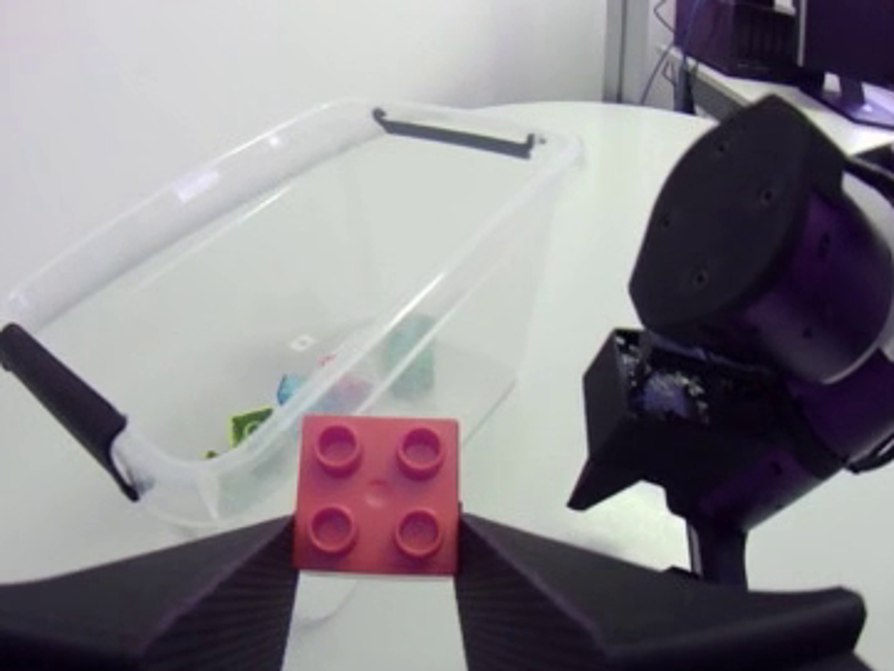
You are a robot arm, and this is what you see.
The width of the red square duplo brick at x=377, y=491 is 0.030 metres.
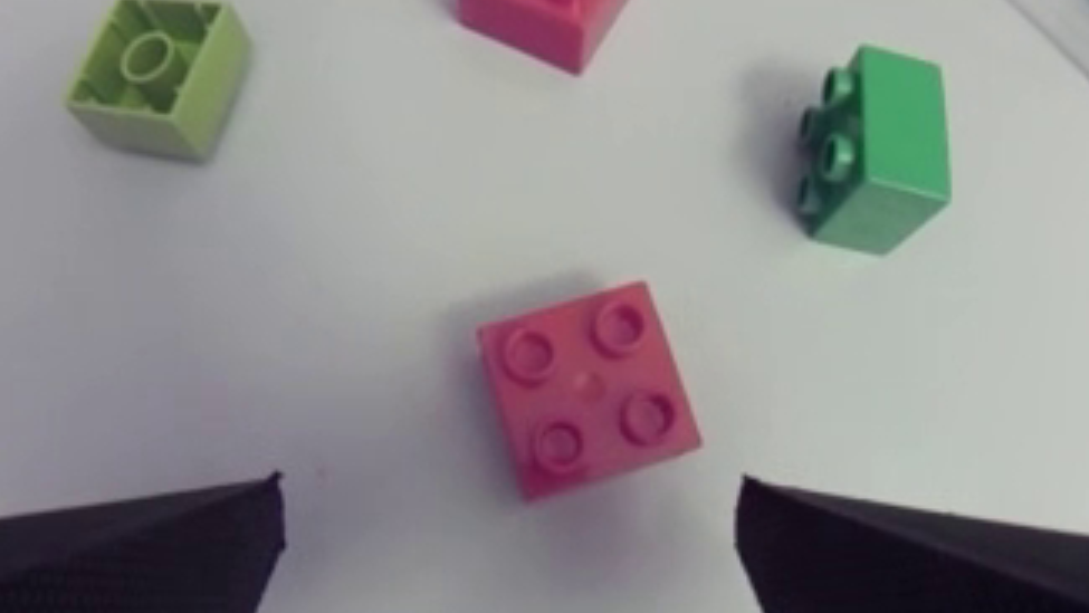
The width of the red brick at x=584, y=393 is 0.032 metres.
